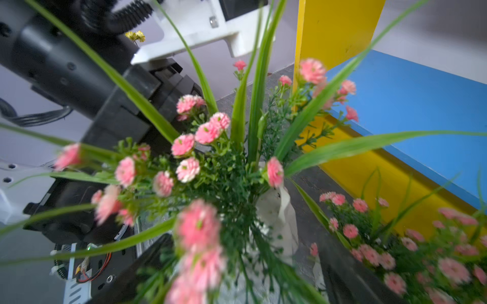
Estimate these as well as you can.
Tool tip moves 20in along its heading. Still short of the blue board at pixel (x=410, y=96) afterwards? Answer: no
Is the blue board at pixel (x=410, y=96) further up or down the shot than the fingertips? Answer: The blue board at pixel (x=410, y=96) is further up in the shot.
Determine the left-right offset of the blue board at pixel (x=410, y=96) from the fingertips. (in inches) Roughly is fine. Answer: That's 10in right.
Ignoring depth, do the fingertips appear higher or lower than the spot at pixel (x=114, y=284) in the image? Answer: The fingertips are higher in the image.
